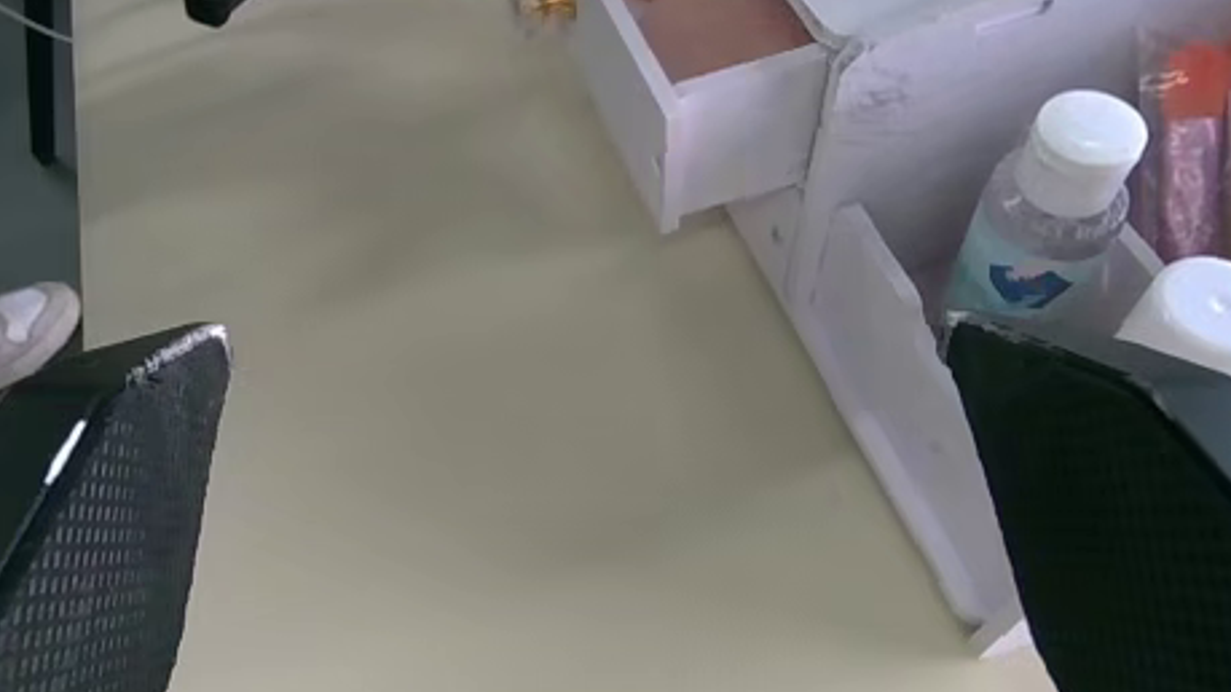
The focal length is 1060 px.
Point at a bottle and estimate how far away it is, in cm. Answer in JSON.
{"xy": [1052, 213], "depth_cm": 25.4}
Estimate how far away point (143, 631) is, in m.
0.078
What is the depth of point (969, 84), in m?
0.287
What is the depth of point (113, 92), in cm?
45.7
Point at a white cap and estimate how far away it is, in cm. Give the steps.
Pixel: (1087, 140)
Edge pixels: (1051, 213), (1109, 96)
Size in the image = √((1109 - 1051)² + (213 - 96)²) = 131 px
Real size ≈ 3.2 cm
Distance from the camera = focal length × real size / size in the image = 1060 × 3.2 / 131 = 25.9 cm
